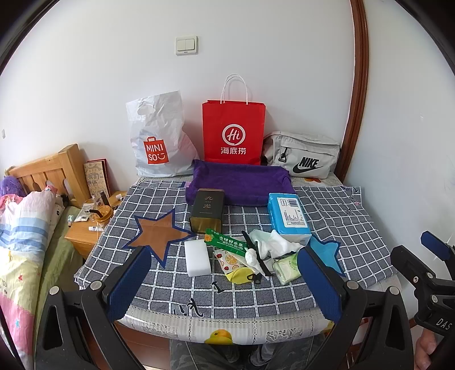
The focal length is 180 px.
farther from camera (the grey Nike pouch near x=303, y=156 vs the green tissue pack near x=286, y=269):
the grey Nike pouch
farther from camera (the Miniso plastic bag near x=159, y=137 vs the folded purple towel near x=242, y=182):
the folded purple towel
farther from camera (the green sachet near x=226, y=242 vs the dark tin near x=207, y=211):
the dark tin
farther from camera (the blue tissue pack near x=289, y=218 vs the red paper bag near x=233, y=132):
the red paper bag
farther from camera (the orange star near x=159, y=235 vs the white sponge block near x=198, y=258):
the orange star
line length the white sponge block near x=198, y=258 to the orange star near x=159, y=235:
144 millimetres
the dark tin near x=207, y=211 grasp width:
80 millimetres
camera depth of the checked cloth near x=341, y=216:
496 millimetres
